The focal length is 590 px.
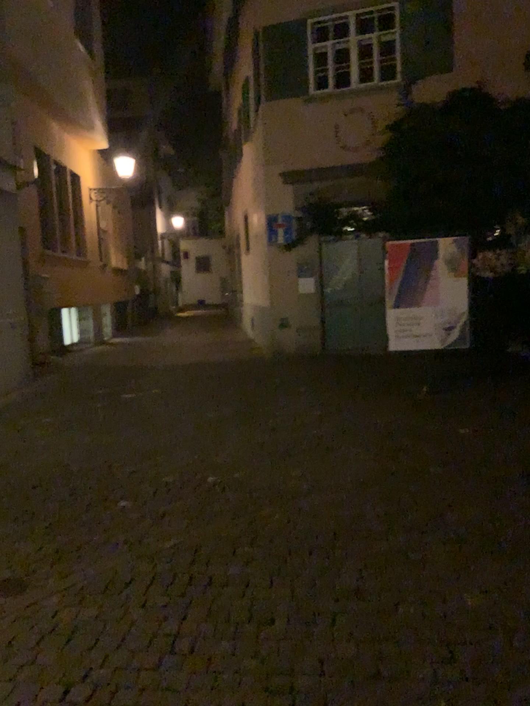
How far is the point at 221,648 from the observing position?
2443mm

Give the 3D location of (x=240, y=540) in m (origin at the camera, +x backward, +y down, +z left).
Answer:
(-3.43, 1.13, 0.14)

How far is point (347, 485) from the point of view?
14.2 feet

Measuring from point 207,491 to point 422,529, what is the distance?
59.4 inches

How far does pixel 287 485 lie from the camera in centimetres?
434

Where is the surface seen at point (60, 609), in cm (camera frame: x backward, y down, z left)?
(-273, 122, 93)

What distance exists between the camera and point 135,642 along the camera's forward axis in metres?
2.48

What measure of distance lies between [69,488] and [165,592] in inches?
65.5

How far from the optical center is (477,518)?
148 inches

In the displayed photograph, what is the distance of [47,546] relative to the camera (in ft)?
11.0

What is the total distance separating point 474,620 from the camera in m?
2.66

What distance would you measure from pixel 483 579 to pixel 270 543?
1.14m

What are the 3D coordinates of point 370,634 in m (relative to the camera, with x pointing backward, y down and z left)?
(-2.55, 1.25, -0.46)

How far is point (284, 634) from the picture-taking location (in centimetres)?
254

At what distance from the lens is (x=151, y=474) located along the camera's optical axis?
179 inches
